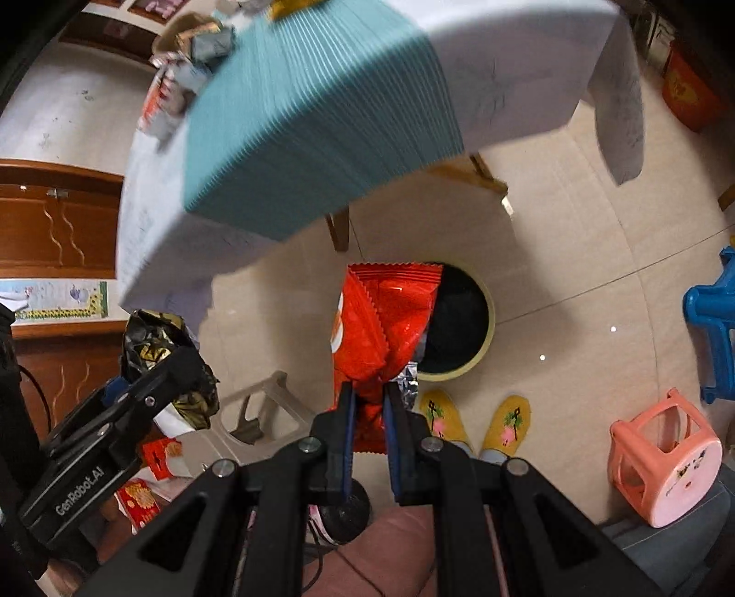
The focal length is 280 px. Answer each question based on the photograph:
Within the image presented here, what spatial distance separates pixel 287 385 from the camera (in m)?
0.987

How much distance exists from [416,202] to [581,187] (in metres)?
0.492

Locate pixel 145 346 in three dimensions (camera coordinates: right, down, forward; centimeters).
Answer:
(-12.2, 1.7, 11.8)

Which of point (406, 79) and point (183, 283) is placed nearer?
point (406, 79)

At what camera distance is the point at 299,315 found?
0.946m

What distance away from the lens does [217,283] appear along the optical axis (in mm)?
1153

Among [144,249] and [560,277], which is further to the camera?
[560,277]

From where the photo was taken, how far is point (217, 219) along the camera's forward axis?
219mm

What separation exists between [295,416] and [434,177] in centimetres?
82.2

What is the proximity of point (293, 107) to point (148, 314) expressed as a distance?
153mm

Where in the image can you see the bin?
(460, 322)

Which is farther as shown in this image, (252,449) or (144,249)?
(252,449)

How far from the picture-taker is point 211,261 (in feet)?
0.939

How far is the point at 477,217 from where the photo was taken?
68.1 centimetres

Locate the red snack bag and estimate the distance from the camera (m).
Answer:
(386,322), 0.120 m

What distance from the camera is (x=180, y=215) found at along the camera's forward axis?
0.196 metres

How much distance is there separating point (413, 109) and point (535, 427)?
781 mm

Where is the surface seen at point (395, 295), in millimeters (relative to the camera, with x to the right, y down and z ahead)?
(12, -9, 124)

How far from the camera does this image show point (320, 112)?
147 mm
